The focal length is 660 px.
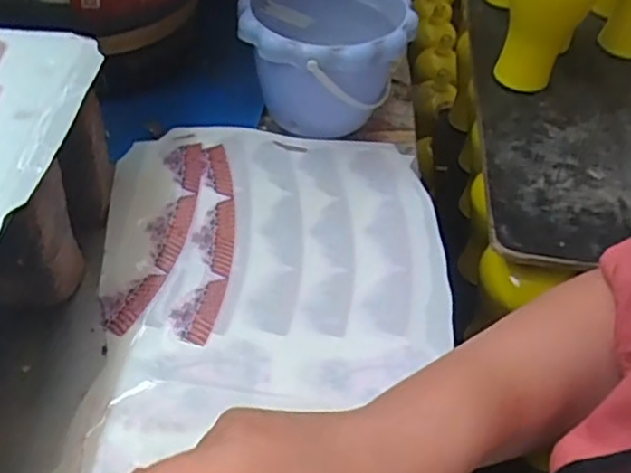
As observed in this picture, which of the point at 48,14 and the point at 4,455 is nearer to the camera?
the point at 4,455

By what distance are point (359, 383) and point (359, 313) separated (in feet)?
0.205

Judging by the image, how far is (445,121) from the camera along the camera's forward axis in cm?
131.6

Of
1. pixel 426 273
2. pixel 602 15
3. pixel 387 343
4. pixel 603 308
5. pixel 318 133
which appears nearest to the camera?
pixel 603 308

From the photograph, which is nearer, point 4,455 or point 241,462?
point 241,462

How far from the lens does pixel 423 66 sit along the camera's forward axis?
174.4 cm

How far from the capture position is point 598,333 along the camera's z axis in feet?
1.201

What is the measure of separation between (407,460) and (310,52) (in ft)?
1.240

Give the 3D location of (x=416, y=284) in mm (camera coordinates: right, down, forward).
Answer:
(80, 38, 529)

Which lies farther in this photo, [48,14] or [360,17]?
[360,17]

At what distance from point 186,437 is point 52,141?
0.210m

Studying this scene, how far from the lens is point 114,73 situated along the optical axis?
2.145ft

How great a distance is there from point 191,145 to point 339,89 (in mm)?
146

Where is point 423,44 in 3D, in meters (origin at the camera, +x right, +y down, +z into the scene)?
(0.285, -0.509, 1.785)

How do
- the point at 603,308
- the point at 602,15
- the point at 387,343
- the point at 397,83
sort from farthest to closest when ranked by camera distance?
the point at 602,15 → the point at 397,83 → the point at 387,343 → the point at 603,308

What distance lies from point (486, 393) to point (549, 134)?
58.5cm

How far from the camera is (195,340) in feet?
1.556

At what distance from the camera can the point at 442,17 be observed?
1.938 meters

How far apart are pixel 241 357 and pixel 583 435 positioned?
0.230 meters

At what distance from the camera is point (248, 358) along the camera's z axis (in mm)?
464

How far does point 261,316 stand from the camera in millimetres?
493

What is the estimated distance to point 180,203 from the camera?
1.858 ft

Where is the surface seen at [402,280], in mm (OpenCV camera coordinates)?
(69, 36, 531)
